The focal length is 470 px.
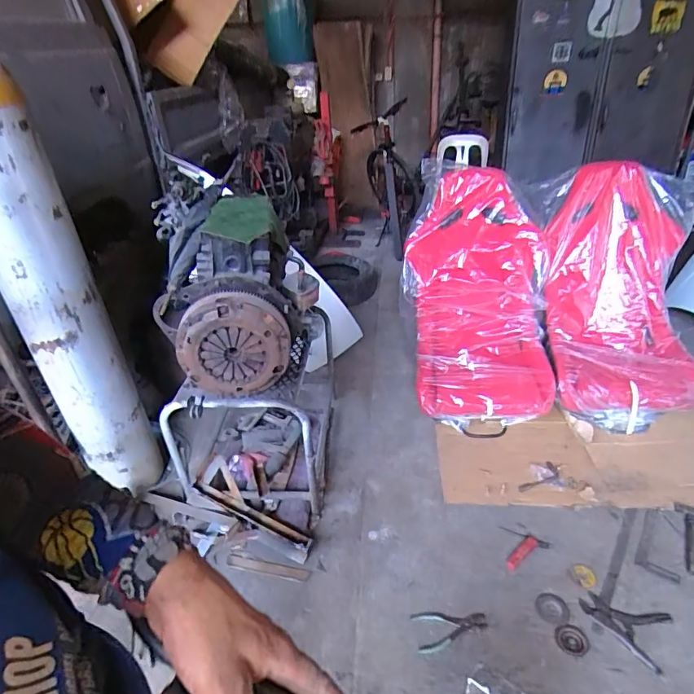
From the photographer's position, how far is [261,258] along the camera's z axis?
4.203 feet

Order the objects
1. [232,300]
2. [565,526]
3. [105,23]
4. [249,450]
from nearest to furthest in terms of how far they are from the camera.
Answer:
[232,300]
[565,526]
[249,450]
[105,23]

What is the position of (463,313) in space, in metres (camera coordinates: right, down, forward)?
(0.513, -0.148, 2.049)

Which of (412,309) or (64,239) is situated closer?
(64,239)

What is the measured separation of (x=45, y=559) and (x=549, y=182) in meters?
2.07

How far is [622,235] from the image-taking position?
190.4 cm

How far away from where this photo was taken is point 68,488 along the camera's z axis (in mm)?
316

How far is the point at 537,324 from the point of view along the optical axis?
6.548 ft

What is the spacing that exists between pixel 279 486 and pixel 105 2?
2.39 meters

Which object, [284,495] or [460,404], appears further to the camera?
[460,404]

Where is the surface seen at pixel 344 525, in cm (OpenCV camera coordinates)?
(-0.7, 61.5, 160.6)

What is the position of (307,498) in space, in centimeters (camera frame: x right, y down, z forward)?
(-13.7, 52.5, 162.2)

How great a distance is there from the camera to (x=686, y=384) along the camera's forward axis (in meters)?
1.78

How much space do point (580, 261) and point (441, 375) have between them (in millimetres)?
750

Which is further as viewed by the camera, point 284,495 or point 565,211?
point 565,211

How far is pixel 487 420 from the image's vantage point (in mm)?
1889

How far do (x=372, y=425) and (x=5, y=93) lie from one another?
1.65 meters

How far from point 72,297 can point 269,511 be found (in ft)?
3.07

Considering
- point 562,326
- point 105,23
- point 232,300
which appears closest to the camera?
point 232,300

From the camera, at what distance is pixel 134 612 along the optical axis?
0.31 meters

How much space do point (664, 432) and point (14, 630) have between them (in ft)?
6.92

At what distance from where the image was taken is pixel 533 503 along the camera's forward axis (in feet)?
5.29

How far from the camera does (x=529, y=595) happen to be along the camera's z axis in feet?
4.34
